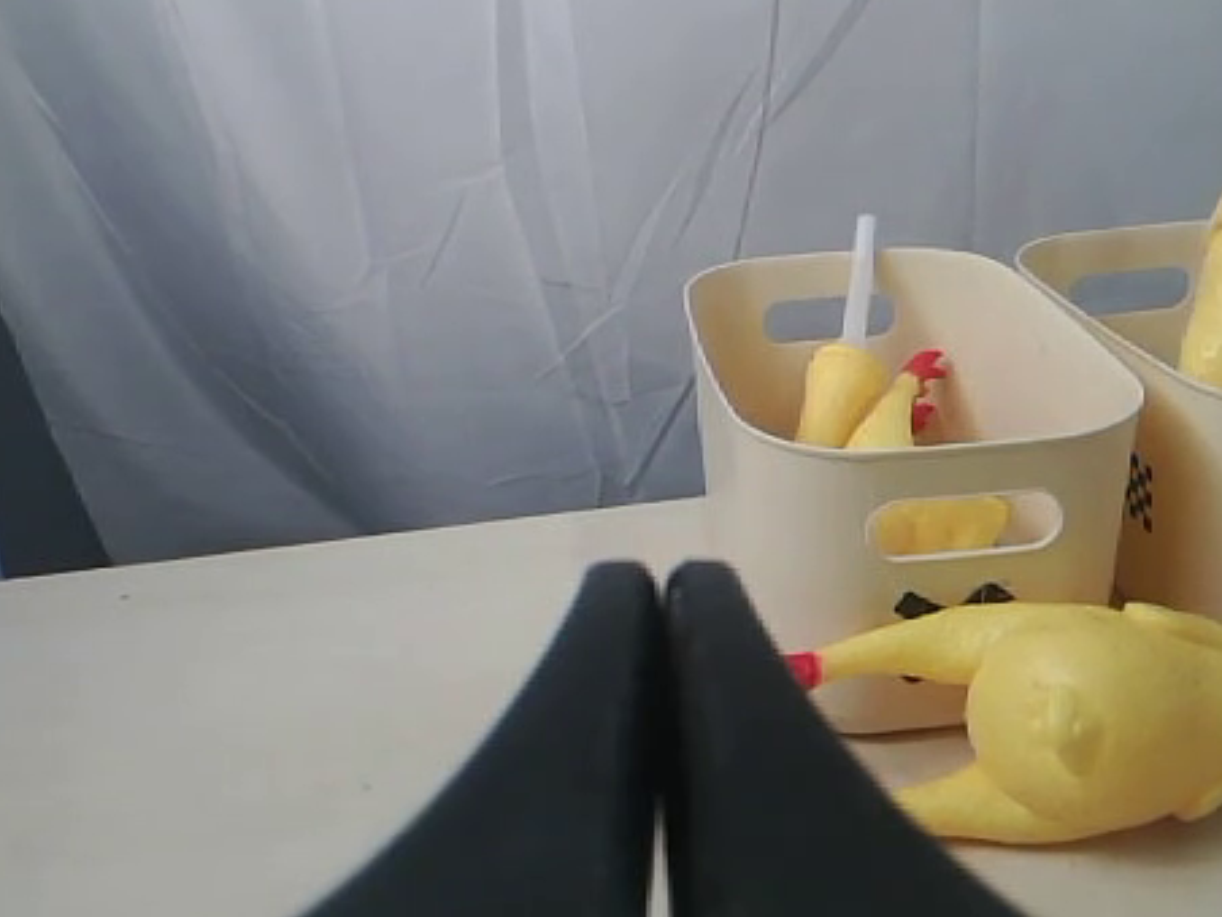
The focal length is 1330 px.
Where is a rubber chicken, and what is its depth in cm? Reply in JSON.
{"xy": [1144, 712], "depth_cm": 48.3}
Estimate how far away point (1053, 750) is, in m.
0.48
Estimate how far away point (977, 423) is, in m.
0.74
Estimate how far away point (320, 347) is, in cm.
92.6
